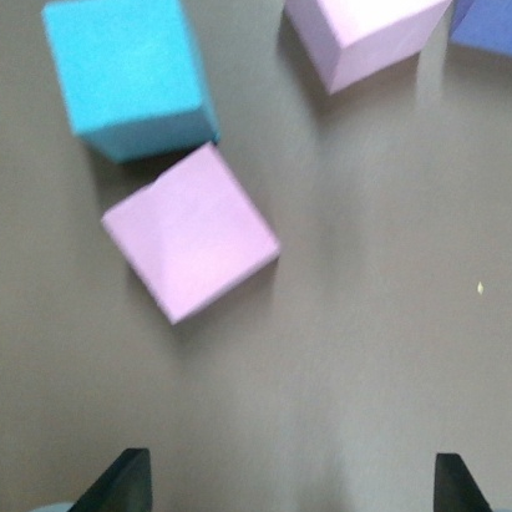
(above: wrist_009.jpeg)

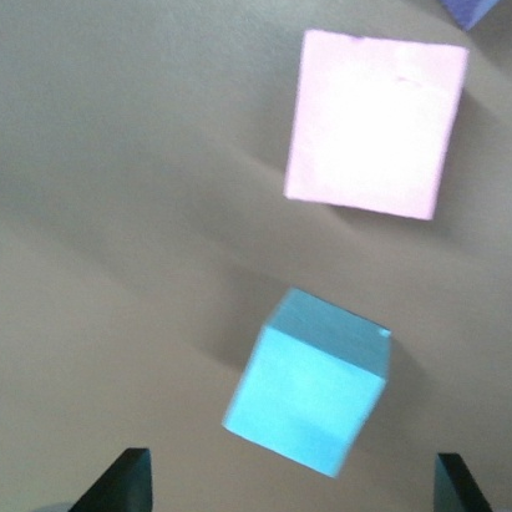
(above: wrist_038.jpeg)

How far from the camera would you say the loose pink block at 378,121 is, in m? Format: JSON {"answer_m": 0.182}
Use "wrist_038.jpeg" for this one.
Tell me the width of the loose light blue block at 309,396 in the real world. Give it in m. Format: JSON {"answer_m": 0.060}
